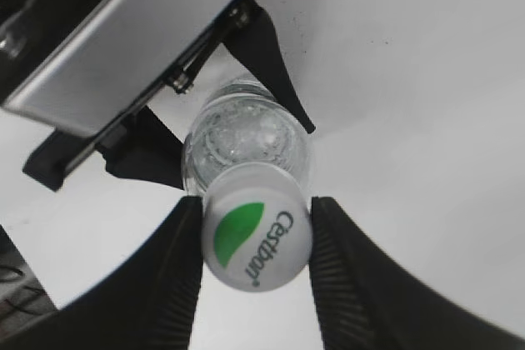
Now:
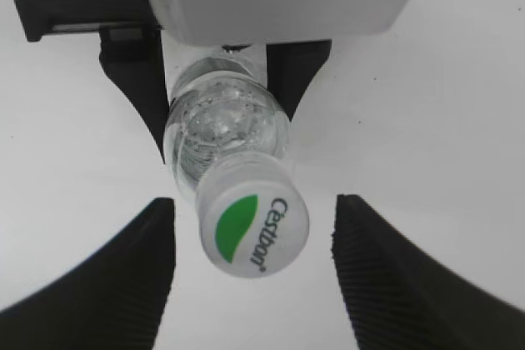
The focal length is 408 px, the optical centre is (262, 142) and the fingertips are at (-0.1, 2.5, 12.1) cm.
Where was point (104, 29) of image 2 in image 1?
[98, 144]
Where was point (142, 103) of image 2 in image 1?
[159, 173]
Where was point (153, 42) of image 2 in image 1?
[136, 128]
